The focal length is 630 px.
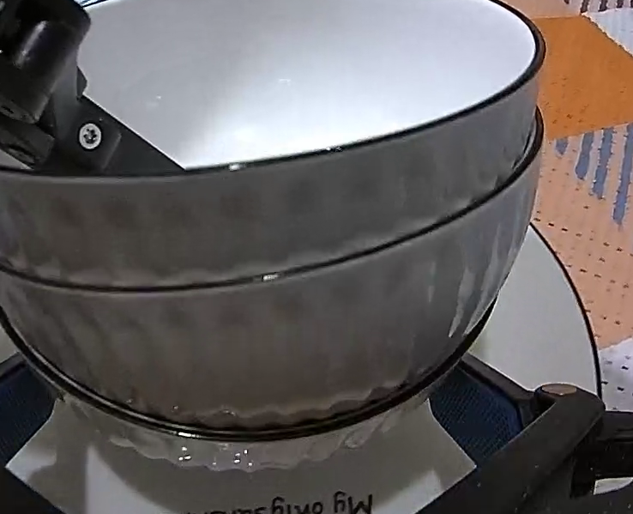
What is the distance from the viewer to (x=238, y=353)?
8.4 cm

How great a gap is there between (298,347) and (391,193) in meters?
0.024

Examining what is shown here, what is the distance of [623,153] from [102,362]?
0.978 ft

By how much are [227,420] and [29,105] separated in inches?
2.24

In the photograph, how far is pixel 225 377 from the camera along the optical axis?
8.8 centimetres

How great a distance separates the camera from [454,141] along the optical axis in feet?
0.254

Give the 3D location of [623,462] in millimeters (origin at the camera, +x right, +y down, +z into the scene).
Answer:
(48, 32, 88)

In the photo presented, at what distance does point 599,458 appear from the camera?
3.40 inches

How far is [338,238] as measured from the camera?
0.078 meters

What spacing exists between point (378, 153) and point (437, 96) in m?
0.074

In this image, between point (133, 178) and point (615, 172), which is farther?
point (615, 172)

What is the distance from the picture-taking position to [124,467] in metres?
0.160

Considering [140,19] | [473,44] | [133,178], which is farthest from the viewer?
[140,19]

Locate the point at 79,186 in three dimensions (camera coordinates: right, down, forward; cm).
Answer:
(-2.8, -0.8, 7.2)

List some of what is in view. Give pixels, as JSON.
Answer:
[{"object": "white plate", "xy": [530, 343]}]

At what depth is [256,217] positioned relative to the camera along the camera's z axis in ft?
0.237

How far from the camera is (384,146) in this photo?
0.073 meters

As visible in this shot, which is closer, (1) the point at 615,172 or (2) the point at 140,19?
(2) the point at 140,19
